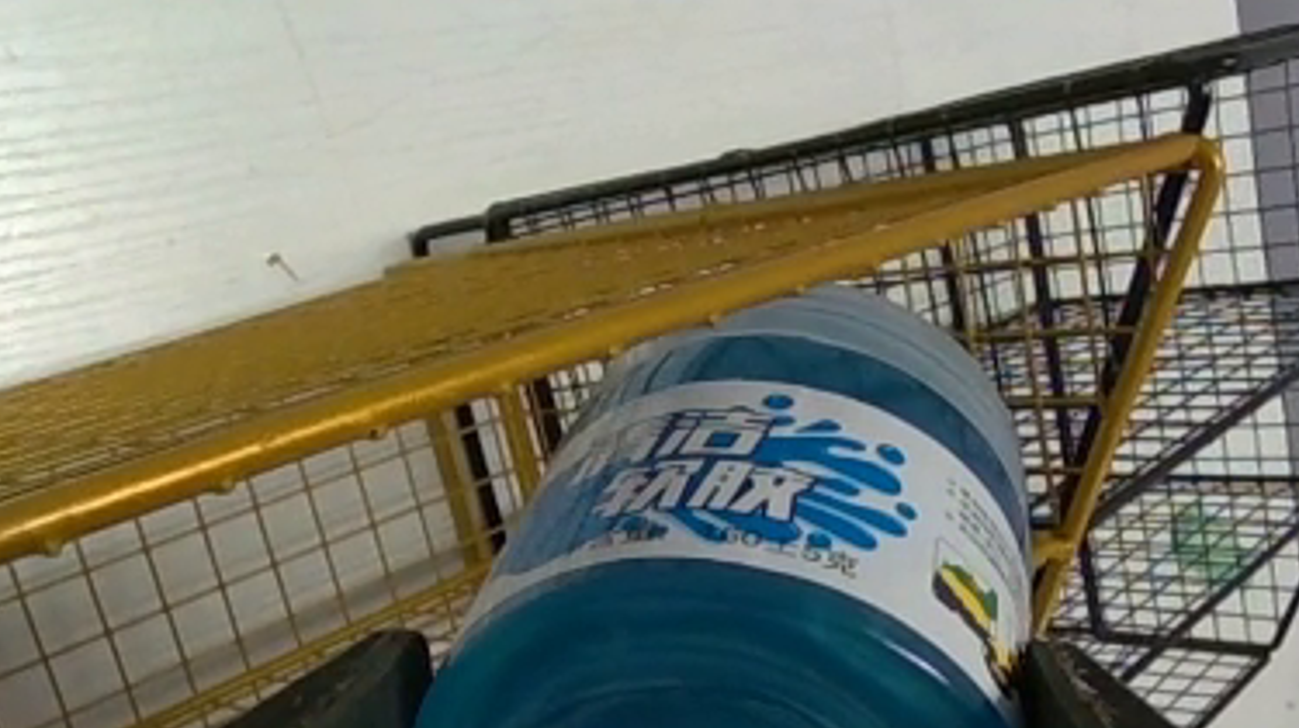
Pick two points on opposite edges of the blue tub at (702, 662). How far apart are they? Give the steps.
Real span ≈ 5.5 cm
Edge pixels: (443, 666), (1011, 659)
Apparent span = √((1011 - 443)² + (666 - 659)²) = 568 px
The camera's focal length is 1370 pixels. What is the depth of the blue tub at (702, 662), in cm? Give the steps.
Distance from the camera = focal length × real span / apparent span = 1370 × 5.5 / 568 = 13.3 cm
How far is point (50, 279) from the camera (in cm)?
30.6
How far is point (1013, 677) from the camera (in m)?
0.14
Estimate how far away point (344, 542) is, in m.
0.36
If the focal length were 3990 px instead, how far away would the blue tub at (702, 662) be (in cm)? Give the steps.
Distance from the camera = focal length × real span / apparent span = 3990 × 5.5 / 568 = 38.6 cm
